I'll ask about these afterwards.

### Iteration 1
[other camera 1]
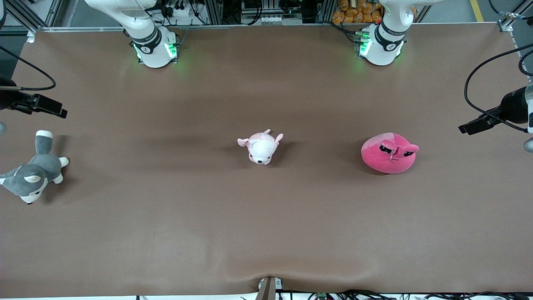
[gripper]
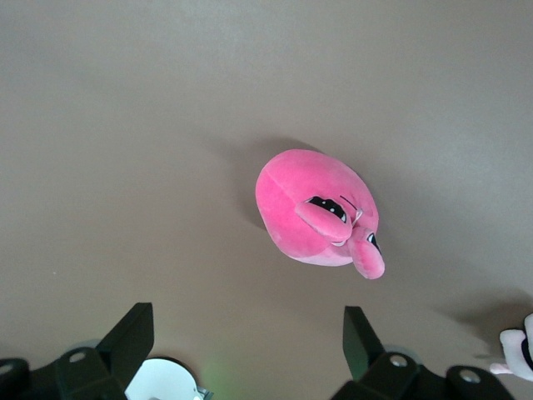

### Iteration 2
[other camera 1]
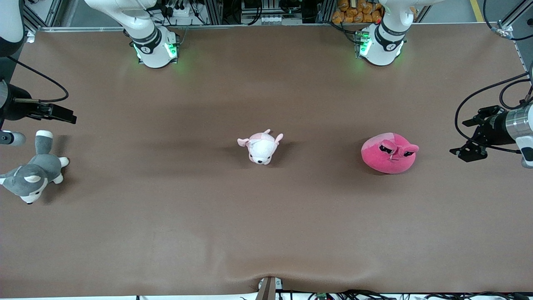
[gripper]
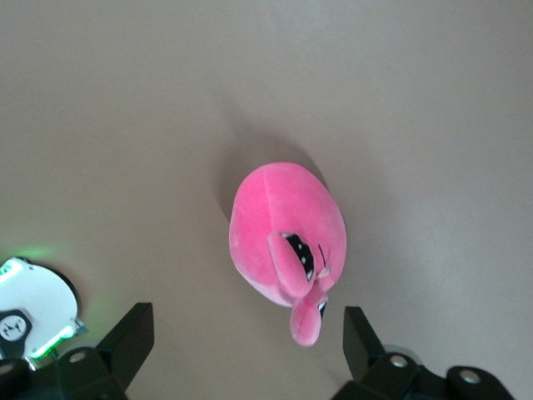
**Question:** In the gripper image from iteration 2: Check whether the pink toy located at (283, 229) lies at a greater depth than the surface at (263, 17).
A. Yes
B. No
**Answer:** B

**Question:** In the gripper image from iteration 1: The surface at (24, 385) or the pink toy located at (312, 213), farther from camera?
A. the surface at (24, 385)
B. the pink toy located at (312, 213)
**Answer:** B

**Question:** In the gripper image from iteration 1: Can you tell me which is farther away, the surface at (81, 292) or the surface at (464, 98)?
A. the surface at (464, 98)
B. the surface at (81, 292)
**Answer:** B

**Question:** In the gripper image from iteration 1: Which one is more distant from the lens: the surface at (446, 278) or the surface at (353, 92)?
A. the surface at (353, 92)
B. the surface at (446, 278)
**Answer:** B

